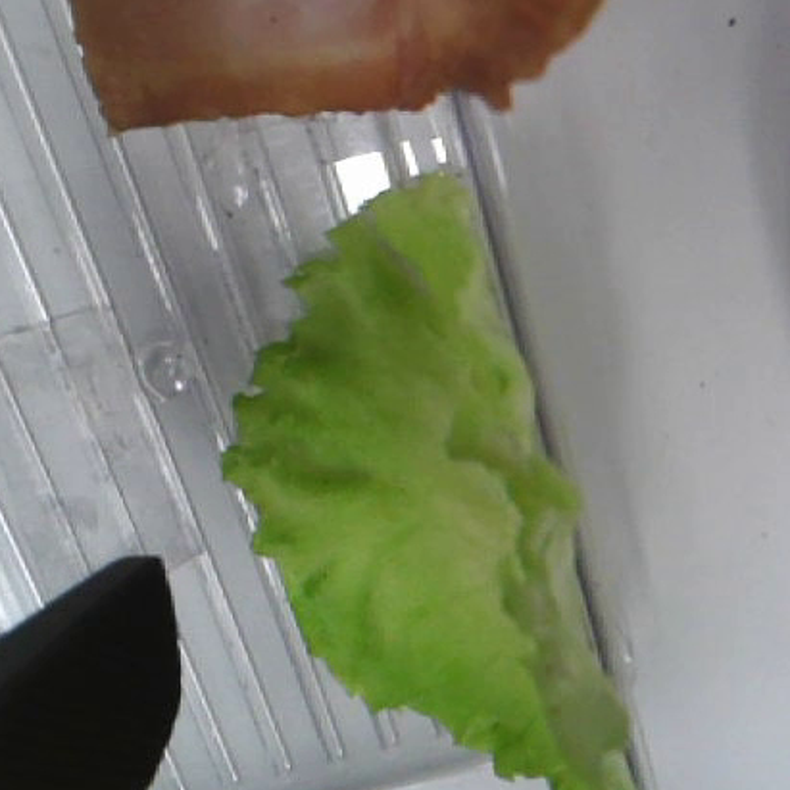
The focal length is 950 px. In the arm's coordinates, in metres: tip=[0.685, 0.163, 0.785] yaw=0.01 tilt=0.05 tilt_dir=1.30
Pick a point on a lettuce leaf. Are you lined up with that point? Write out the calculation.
Lettuce leaf: at (427, 529)
Spot straight below the gripper: (517, 450)
Error right in the image ≈ -0.015 m
Error up in the image ≈ -0.011 m
Image right, in the arm's axes = (cos(yaw), sin(yaw)) = (cos(0.01), sin(0.01)) = (1.000, 0.010)
Image up, in the arm's axes = (-sin(yaw), cos(yaw)) = (-0.010, 1.000)
Move = error right × image right + error up × image up = -0.015 × (1.000, 0.010) + (-0.011) × (-0.010, 1.000) = (-0.015, -0.011) m
Target = tip + move = (0.685, 0.163) + (-0.015, -0.011) = (0.670, 0.152) m
Length of the move = √((-0.015)² + (-0.011)²) = 0.019 m
Lined up (within 0.02 m)? 0.019 < 0.02, so yes
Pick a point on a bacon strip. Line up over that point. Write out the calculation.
Bacon strip: at (320, 25)
Spot straight below the gripper: (517, 450)
Error right in the image ≈ -0.030 m
Error up in the image ≈ 0.071 m
Image right, in the arm's axes = (cos(yaw), sin(yaw)) = (cos(0.01), sin(0.01)) = (1.000, 0.010)
Image up, in the arm's axes = (-sin(yaw), cos(yaw)) = (-0.010, 1.000)
Move = error right × image right + error up × image up = -0.030 × (1.000, 0.010) + 0.071 × (-0.010, 1.000) = (-0.031, 0.071) m
Target = tip + move = (0.685, 0.163) + (-0.031, 0.071) = (0.654, 0.234) m
Length of the move = √((-0.031)² + 0.071²) = 0.077 m
Already lined up (within 0.02 m)? 0.077 ≥ 0.02, so no
